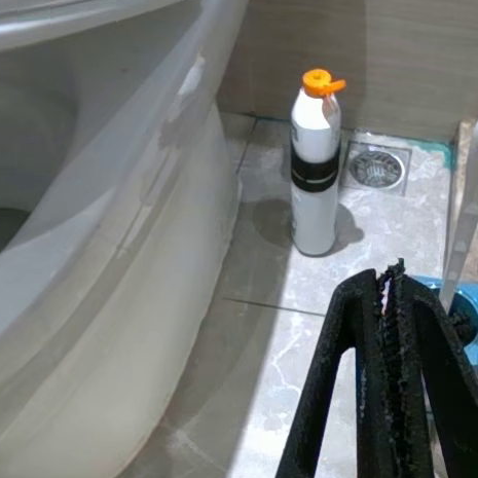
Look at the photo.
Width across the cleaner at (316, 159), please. I'd say 61 millimetres.
